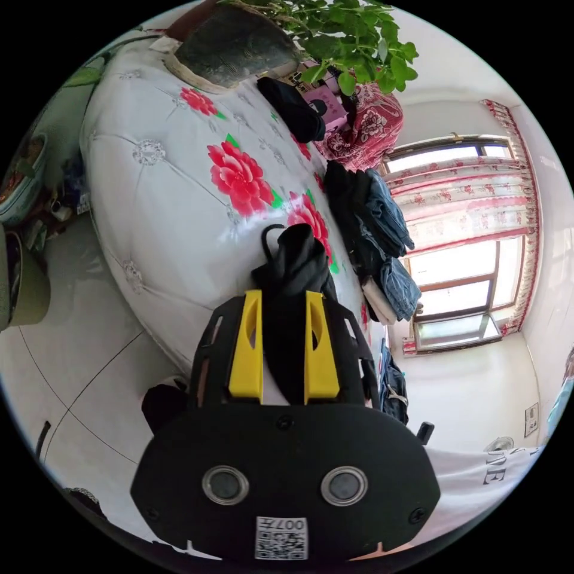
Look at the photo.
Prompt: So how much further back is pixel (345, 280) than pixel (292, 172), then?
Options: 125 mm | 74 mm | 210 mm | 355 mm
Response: 210 mm

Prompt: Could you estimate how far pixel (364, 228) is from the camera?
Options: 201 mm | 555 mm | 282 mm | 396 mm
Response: 555 mm

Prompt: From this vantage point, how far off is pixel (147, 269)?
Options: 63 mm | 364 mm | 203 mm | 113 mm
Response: 113 mm

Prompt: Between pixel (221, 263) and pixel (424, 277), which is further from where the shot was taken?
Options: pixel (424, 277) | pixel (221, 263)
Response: pixel (424, 277)

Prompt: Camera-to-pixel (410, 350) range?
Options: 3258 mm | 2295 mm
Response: 2295 mm

